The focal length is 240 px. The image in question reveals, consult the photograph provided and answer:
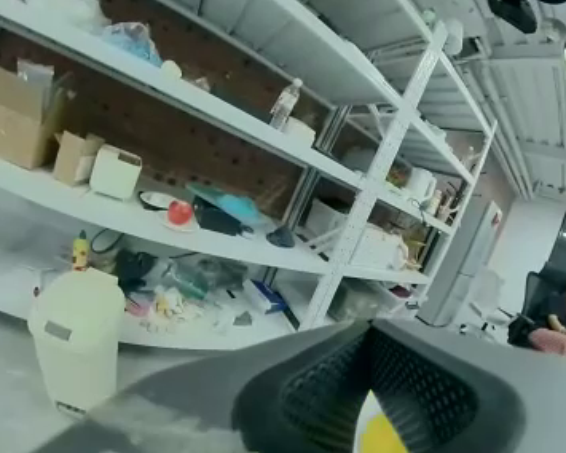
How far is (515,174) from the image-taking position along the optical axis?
8.296 ft

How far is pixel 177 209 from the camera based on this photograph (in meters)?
0.766

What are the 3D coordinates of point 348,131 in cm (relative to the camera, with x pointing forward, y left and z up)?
(148.3, -41.2, 63.3)

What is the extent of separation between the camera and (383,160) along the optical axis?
37.79 inches

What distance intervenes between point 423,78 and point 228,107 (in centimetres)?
88.4

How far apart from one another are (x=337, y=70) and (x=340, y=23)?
0.518m

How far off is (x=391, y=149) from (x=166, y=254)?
120.1 cm

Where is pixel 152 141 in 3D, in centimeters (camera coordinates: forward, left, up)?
(115.4, 66.1, 39.5)

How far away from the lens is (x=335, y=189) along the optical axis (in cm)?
163.0

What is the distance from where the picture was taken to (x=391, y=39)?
38.20 inches

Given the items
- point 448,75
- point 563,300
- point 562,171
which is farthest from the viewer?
point 562,171

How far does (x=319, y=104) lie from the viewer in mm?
1362

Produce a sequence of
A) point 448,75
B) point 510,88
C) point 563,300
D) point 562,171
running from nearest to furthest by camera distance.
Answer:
point 448,75
point 563,300
point 510,88
point 562,171

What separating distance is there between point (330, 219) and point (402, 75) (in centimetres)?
106.5

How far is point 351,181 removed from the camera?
927mm

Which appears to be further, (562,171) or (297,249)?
(562,171)

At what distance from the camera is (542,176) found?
254.8 cm

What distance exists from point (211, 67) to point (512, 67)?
260.3cm

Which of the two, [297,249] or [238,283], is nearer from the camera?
[297,249]

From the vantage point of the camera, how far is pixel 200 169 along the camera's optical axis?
129.1 cm

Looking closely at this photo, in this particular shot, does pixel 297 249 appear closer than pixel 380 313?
Yes

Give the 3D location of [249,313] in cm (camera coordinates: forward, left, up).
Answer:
(117.9, 16.9, -41.3)

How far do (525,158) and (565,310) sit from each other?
278.7cm
